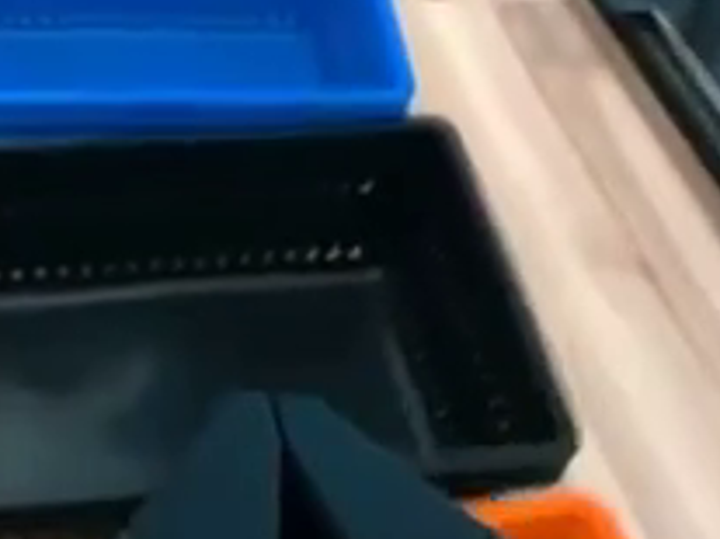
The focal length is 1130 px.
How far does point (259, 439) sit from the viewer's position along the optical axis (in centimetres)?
9.4

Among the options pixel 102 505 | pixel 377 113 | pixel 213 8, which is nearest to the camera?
pixel 102 505

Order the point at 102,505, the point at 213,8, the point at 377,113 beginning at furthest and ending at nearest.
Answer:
the point at 213,8 > the point at 377,113 > the point at 102,505

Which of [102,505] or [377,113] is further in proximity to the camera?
[377,113]

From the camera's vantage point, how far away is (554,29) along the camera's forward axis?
736mm

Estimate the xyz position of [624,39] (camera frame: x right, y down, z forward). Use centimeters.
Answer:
(16.0, -14.3, 73.2)

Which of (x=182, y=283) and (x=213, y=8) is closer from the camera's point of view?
(x=182, y=283)

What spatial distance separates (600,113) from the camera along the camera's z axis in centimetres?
68.6

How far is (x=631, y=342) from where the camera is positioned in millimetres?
576

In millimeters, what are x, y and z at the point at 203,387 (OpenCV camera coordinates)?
(-47, 35, 334)

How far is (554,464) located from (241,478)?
0.200 metres

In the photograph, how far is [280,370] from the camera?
34.3 cm

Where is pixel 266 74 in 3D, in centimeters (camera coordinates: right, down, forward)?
(-3.6, -7.2, 41.5)

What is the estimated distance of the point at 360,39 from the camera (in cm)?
37.5

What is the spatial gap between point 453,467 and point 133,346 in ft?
0.388

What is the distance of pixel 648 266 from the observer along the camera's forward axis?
2.003 feet

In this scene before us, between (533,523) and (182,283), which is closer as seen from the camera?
(533,523)

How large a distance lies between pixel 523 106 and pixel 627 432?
22.2cm

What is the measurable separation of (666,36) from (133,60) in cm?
41.5

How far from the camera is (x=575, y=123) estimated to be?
67.8 cm

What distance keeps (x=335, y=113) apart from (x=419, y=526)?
0.256m

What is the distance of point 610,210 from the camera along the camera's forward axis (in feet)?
2.079

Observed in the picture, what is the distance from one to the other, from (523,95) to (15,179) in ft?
1.394
